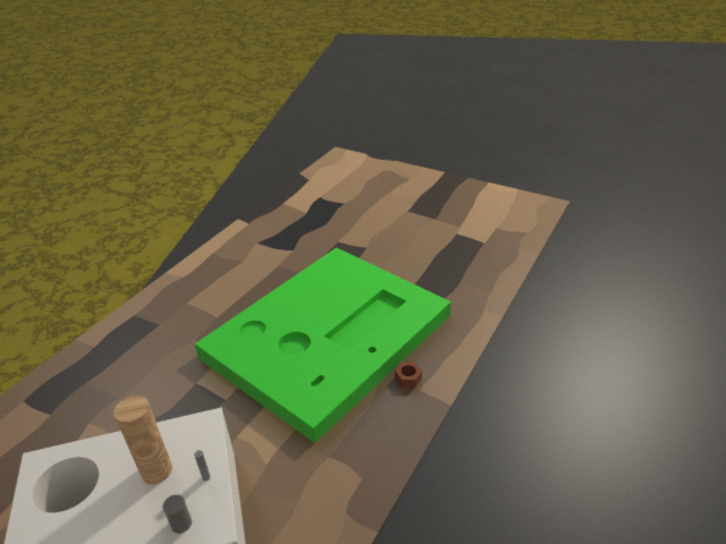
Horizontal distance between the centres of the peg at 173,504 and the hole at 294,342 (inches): 6.1
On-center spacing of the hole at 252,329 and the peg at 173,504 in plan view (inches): 6.6
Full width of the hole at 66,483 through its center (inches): 1.3
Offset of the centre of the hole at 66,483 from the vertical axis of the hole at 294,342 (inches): 6.5
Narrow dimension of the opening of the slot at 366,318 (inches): 0.9
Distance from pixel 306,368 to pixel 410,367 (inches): 2.8
